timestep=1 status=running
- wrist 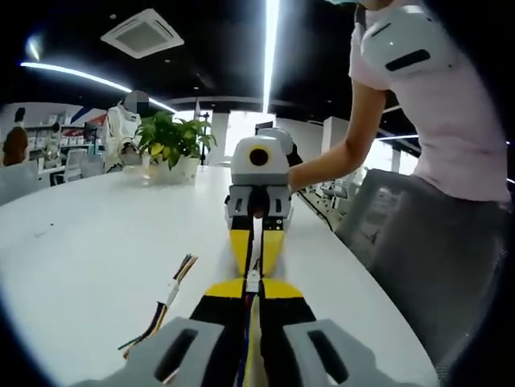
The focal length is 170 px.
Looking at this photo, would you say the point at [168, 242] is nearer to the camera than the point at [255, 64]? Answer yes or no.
Yes.
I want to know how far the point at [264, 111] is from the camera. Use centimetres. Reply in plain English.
The depth of the point at [264, 111] is 502.4cm.
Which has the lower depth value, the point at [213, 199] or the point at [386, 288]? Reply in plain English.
From the camera's viewpoint, the closer of the point at [213, 199] and the point at [386, 288] is the point at [386, 288].
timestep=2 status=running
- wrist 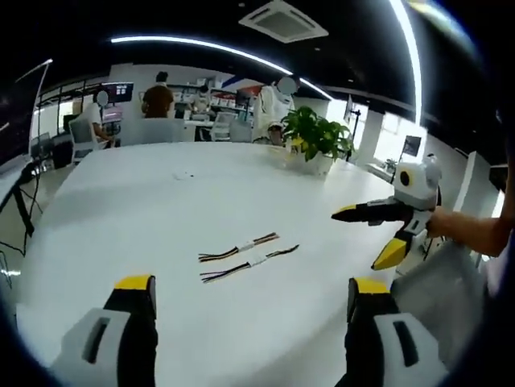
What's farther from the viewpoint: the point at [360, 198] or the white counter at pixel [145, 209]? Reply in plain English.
Measured from the camera, the farther of the point at [360, 198] and the white counter at pixel [145, 209] is the point at [360, 198].
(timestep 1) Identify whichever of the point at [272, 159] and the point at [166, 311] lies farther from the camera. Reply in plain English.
Looking at the point at [272, 159] and the point at [166, 311], the one further back is the point at [272, 159].
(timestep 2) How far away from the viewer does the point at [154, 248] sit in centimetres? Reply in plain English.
The distance from the camera to the point at [154, 248] comes out to 23.3cm.
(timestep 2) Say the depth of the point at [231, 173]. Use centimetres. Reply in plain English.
The distance from the camera to the point at [231, 173] is 60.4cm.
